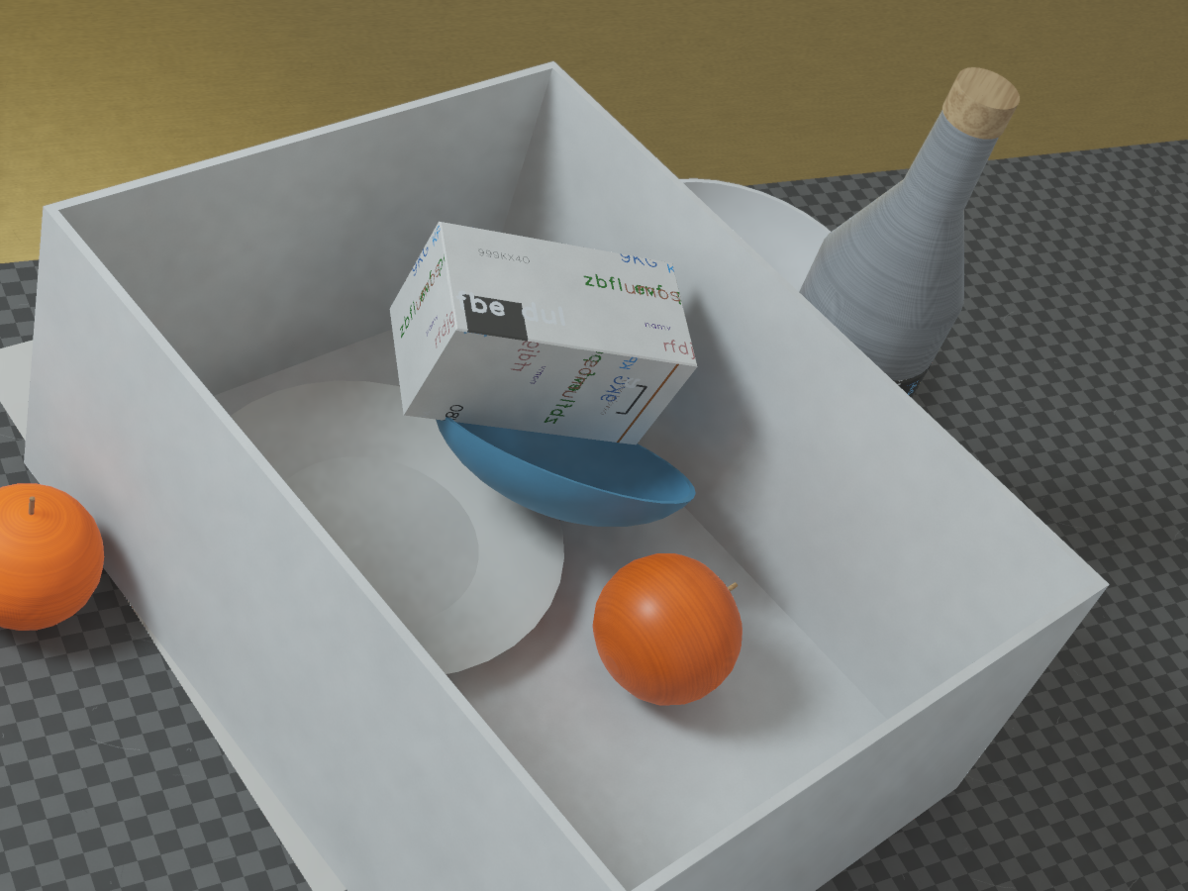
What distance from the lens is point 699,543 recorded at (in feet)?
3.312

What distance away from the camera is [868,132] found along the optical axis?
2890mm

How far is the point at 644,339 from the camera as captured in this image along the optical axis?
89.7 cm

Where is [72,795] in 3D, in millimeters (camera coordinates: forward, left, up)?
(811, 228, -153)

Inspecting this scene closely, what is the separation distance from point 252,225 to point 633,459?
0.785ft

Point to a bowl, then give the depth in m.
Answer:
(573, 463), 0.999 m

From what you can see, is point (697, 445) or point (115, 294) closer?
point (115, 294)

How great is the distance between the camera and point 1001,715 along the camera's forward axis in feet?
2.891

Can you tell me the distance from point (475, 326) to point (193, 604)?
18.0 centimetres

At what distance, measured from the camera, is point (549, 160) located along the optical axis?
1.009 metres

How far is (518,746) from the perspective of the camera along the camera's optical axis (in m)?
0.887

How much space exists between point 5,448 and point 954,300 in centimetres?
47.7

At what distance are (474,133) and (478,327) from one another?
165 mm

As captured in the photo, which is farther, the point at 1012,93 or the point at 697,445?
the point at 697,445

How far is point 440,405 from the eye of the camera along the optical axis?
35.21 inches

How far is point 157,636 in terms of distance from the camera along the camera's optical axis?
0.875m

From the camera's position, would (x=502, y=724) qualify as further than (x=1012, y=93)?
Yes

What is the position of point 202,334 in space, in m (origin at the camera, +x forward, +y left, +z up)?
(0.942, 0.199, 0.057)
